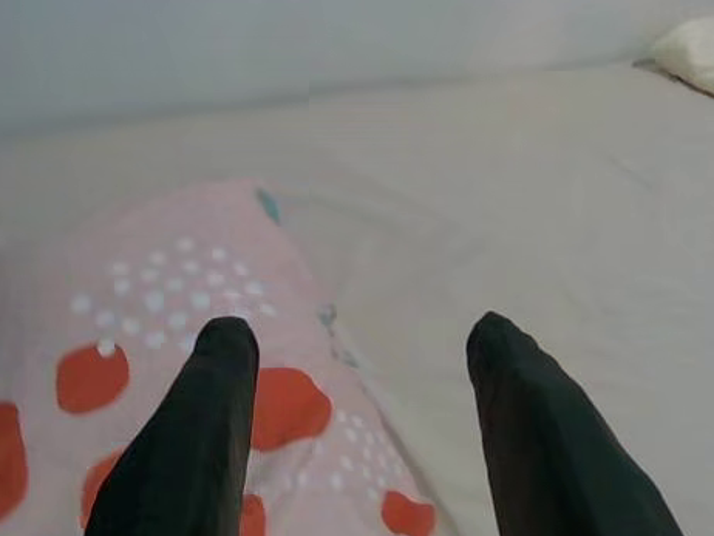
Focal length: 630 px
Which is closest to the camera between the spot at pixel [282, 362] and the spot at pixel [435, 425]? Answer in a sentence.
That would be the spot at pixel [282, 362].
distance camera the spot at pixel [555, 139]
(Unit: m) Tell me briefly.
Estimated at 0.905 m.
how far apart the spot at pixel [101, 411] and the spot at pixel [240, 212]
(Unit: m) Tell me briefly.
Around 0.214 m.
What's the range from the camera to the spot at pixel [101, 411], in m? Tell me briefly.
Roughly 0.338 m from the viewpoint.
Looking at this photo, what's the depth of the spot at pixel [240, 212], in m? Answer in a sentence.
That's 0.507 m.
